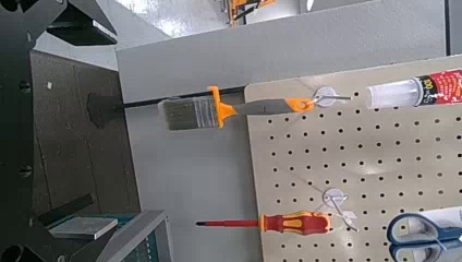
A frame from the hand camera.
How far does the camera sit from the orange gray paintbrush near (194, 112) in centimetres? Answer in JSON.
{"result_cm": 37.3}

